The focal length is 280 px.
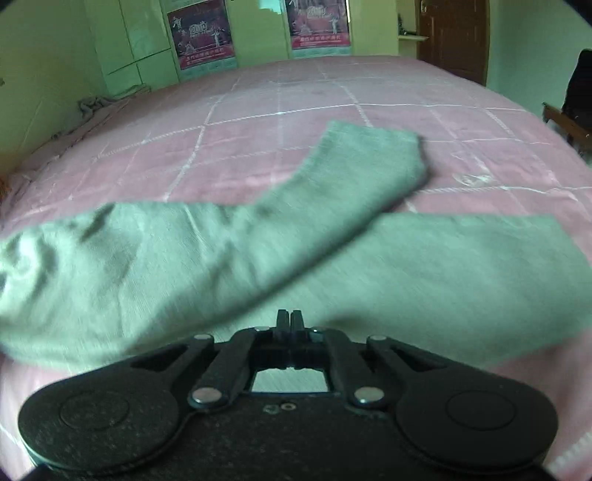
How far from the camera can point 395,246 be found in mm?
221

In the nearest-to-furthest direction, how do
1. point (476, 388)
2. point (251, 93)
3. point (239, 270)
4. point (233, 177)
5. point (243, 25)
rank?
point (476, 388) < point (239, 270) < point (233, 177) < point (251, 93) < point (243, 25)

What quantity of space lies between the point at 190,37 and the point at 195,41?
47 mm

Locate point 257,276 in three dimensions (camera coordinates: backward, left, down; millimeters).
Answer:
(-220, 26, 19)

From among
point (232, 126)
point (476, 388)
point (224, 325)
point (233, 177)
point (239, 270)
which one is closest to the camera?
point (476, 388)

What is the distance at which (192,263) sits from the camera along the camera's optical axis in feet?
0.791

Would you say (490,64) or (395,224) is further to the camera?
(490,64)

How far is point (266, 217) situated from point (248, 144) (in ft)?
0.691

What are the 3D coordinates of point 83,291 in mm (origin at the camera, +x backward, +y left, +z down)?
(-238, 226, 42)

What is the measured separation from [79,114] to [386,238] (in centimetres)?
145.1

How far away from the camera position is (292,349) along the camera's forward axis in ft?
0.331

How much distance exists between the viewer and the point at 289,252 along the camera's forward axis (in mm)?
233

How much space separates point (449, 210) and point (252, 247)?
8.20 inches

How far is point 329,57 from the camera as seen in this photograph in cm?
99.3

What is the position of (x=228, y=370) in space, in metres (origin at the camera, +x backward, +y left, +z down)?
(-0.068, 0.017, 0.031)

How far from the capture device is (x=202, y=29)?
1270mm

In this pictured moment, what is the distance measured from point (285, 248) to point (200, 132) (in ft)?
1.269

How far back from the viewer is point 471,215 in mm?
237

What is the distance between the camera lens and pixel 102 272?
0.253m

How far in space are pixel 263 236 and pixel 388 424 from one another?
0.216m

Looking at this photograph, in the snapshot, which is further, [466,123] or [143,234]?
[466,123]

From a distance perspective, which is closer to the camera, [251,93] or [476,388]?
[476,388]

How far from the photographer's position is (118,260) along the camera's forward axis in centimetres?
26.2
